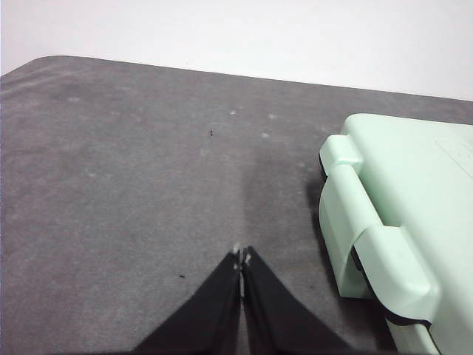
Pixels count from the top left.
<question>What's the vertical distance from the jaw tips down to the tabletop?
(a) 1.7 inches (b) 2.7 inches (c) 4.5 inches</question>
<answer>c</answer>
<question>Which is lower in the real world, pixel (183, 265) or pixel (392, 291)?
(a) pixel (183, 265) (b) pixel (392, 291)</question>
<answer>a</answer>
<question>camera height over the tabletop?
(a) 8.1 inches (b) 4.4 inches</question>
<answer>a</answer>
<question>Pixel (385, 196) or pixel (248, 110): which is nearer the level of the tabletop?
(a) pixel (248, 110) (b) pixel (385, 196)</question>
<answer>a</answer>
